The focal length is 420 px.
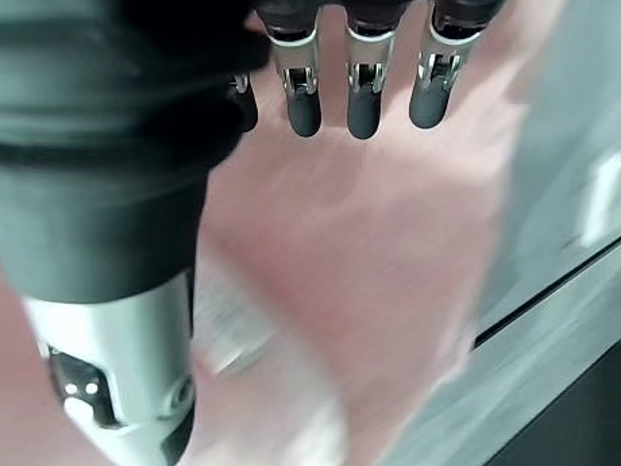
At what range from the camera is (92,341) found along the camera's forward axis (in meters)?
0.082

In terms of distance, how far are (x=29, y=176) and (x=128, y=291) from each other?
0.026m

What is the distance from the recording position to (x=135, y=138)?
6.5 centimetres

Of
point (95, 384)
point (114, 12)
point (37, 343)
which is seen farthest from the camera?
point (37, 343)

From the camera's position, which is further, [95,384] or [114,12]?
[95,384]

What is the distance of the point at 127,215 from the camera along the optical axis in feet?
0.238

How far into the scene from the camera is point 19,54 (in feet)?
0.182

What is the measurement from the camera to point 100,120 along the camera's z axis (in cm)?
6.2

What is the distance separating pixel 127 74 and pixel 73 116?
11mm

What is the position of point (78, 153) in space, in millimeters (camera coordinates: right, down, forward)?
(-34, -12, 65)

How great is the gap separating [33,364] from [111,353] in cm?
11.7

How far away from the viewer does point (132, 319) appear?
8.3cm

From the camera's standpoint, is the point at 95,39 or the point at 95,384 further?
the point at 95,384

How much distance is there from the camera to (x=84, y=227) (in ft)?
0.233

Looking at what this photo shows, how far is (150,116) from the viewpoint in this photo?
65 mm

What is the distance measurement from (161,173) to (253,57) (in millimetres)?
26

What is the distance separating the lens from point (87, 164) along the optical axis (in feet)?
0.213

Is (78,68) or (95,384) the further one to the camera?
(95,384)

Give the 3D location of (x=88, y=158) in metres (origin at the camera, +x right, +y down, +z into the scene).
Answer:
(-0.033, -0.011, 0.065)

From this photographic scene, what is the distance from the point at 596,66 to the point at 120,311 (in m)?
0.425

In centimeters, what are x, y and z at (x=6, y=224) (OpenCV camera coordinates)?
(-4.9, -0.1, 7.1)

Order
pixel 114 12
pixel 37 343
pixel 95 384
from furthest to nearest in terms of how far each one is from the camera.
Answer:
pixel 37 343 > pixel 95 384 > pixel 114 12
